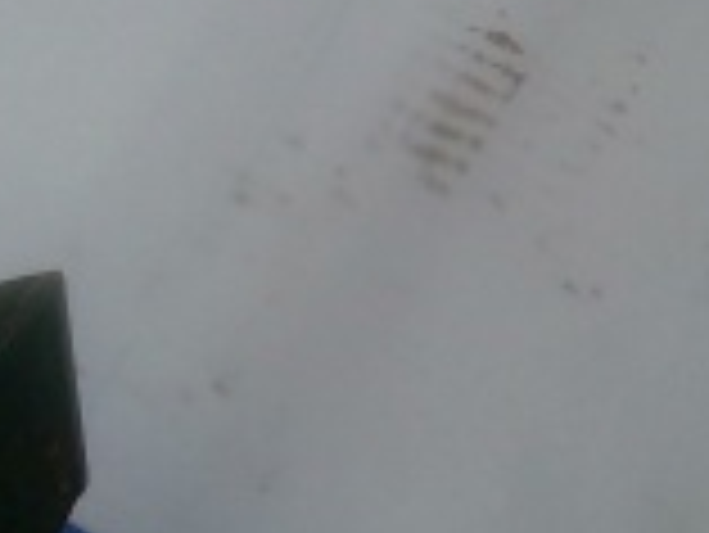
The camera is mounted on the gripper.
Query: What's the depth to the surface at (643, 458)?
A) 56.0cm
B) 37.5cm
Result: B)
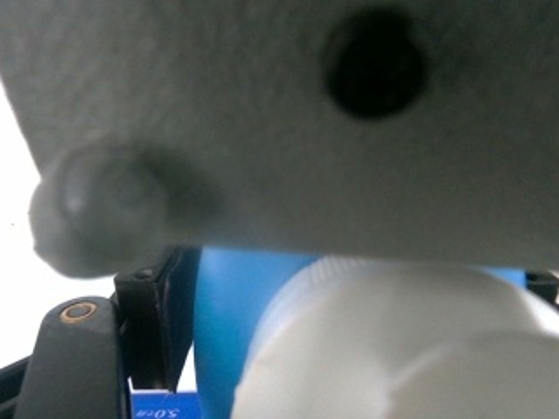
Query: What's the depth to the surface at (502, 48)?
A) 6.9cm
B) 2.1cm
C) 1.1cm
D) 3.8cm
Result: D)
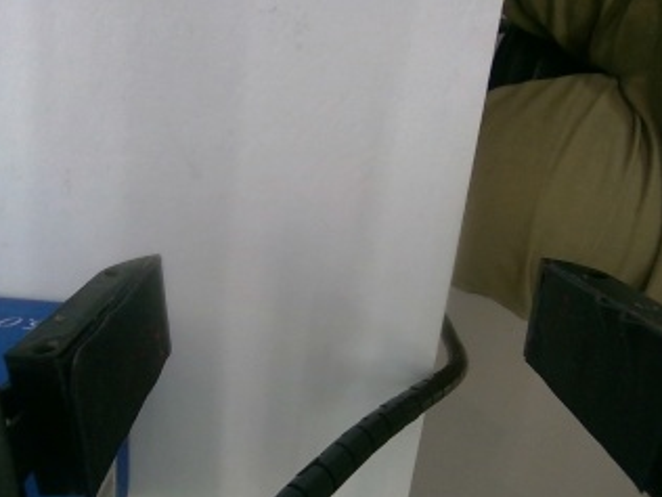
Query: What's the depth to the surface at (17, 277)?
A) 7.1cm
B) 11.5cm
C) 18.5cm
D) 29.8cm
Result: C)
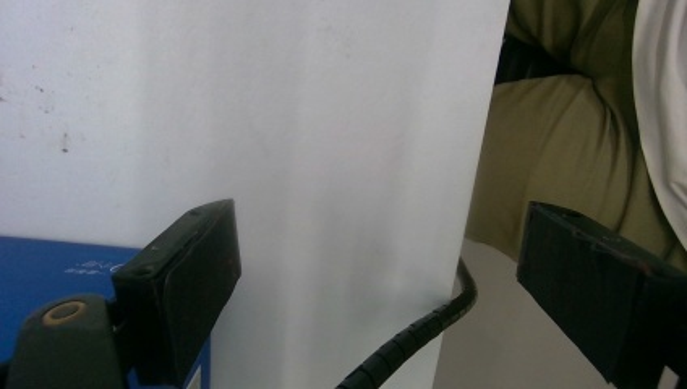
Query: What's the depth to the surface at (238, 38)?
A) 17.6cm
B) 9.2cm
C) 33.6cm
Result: A)
